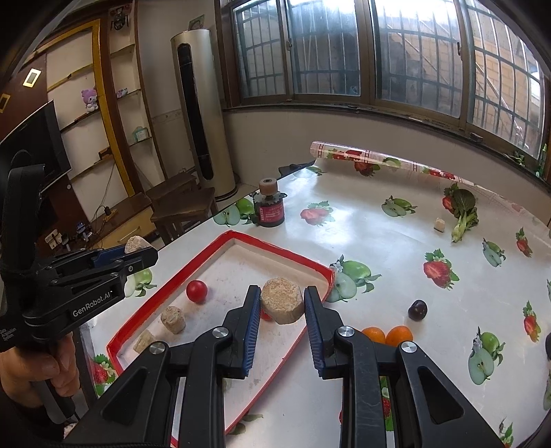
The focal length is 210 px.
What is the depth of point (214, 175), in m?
1.898
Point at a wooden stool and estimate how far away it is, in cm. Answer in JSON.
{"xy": [178, 212], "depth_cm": 105.7}
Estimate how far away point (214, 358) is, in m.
0.061
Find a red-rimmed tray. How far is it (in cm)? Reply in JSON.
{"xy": [236, 260], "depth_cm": 34.9}
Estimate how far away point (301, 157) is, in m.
1.572
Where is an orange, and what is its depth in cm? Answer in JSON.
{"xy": [400, 333], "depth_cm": 19.4}
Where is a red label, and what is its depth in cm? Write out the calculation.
Pixel: (270, 213)
Endpoints: (259, 216), (283, 210)
Size in the image = sqrt((283 - 259)^2 + (216 - 210)^2) = 25 px
Actual size: about 4.7 cm
Depth = focal length * actual size / size in the image = 210 * 4.7 / 25 = 39.5 cm
